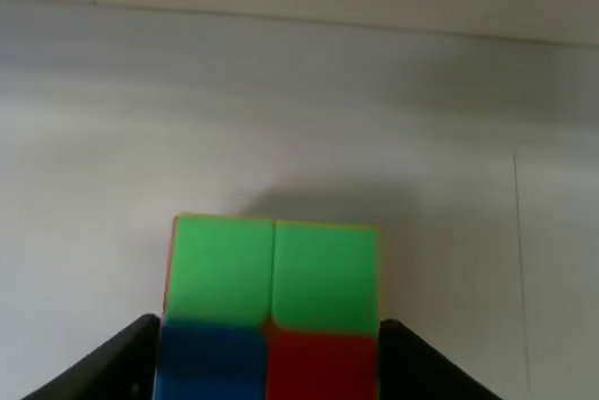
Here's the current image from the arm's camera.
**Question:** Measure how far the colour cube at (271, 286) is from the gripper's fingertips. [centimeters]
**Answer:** 1.4 centimeters

